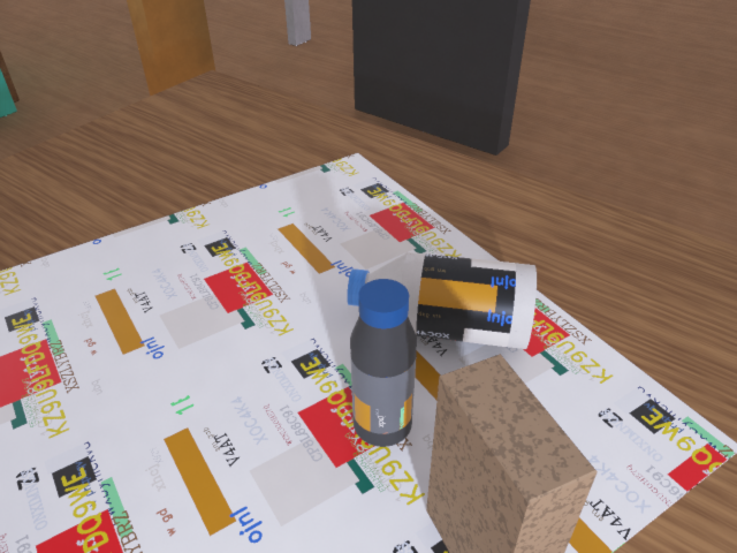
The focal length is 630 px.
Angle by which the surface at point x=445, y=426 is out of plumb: 0 degrees
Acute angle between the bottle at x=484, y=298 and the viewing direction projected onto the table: 79 degrees
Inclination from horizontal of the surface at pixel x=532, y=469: 0 degrees
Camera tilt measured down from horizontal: 40 degrees
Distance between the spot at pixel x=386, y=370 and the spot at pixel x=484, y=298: 11.8 cm
